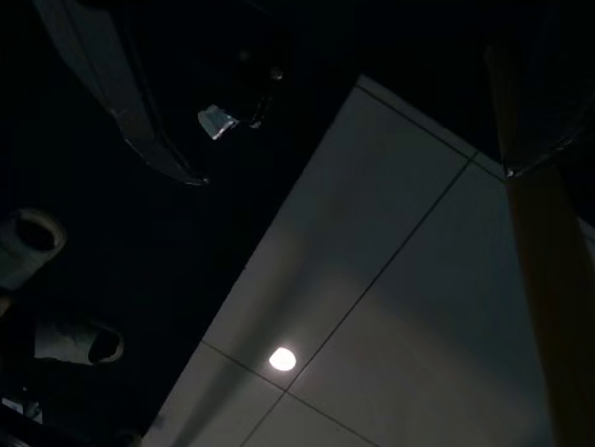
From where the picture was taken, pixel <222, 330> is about 99.9cm away.
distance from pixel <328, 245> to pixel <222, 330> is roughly 28.9cm
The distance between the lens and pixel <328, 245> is 86.8cm.
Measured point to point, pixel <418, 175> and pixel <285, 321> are 36.6cm apart.
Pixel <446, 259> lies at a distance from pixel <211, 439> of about 68.3cm.
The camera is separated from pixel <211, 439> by 114.7cm.
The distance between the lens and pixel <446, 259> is 82.5cm.
